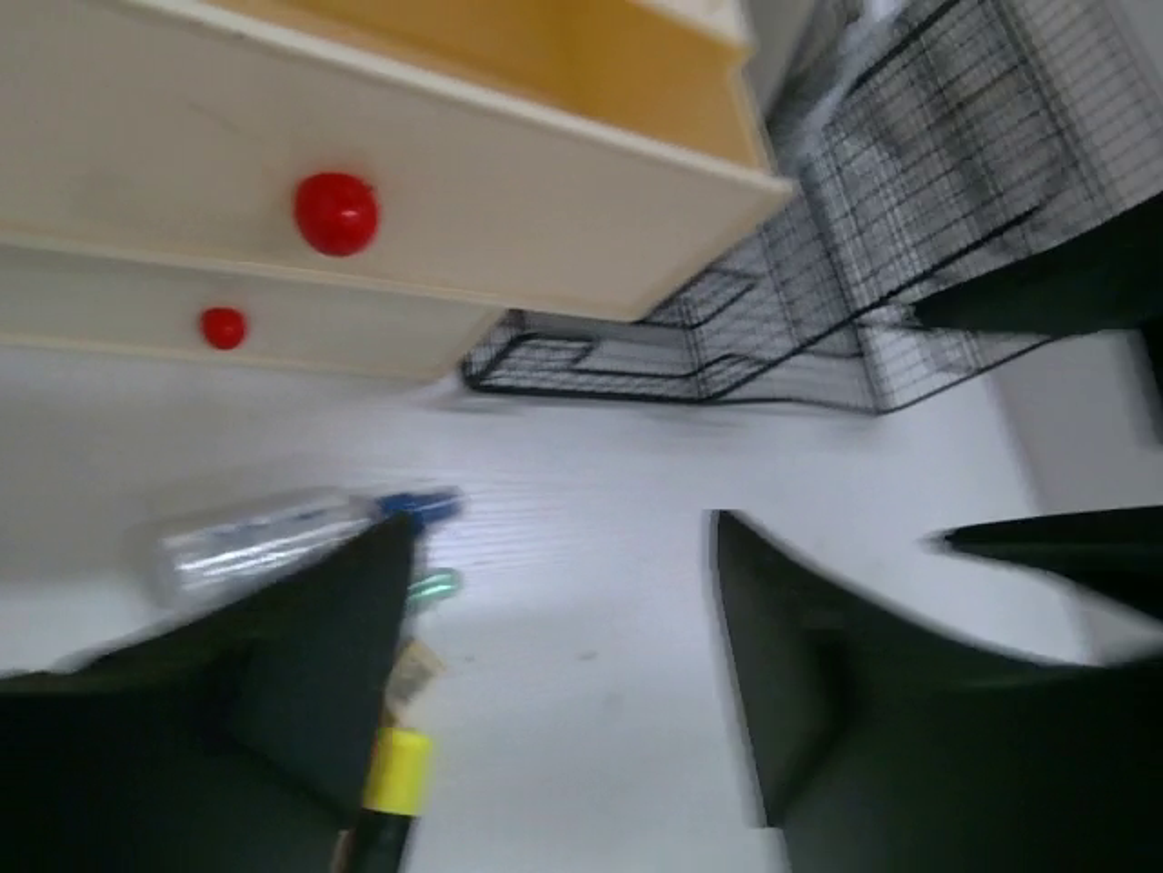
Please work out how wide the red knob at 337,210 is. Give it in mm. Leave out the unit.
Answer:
18
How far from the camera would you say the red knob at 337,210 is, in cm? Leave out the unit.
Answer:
15
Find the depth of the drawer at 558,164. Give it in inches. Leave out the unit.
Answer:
6
